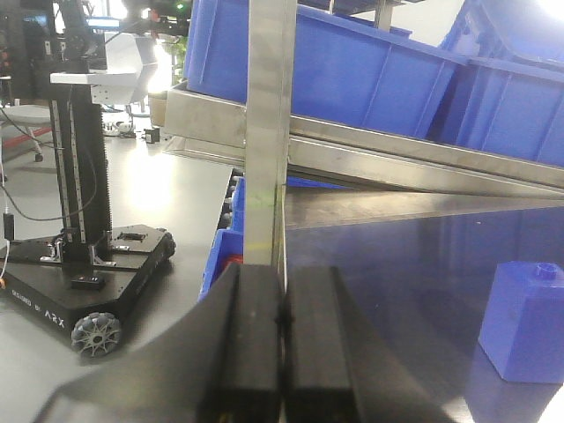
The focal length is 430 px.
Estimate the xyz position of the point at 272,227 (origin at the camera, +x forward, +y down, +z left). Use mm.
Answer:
(677, 56, -1)

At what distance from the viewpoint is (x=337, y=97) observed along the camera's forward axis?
73.2 cm

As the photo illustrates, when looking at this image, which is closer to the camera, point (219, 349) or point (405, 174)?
point (219, 349)

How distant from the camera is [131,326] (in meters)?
1.47

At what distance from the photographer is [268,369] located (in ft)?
0.25

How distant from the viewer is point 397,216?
0.57 meters

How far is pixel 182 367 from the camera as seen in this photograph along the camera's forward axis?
6.8 centimetres

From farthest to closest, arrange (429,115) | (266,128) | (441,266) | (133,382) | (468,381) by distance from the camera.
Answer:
(429,115) > (266,128) > (441,266) > (468,381) > (133,382)

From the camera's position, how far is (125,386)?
6.0 cm

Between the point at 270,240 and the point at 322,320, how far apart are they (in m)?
0.61

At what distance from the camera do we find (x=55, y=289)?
147.0cm

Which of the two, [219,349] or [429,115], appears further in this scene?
[429,115]

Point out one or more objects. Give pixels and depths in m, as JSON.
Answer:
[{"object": "post", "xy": [266, 132], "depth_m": 0.626}]

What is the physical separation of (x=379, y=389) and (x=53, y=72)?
130.6cm

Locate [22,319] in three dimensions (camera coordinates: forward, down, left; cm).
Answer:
(152.6, 44.5, 87.0)

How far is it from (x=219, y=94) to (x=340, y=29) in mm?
219

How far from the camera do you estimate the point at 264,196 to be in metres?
0.66

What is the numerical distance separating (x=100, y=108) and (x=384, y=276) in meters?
1.26
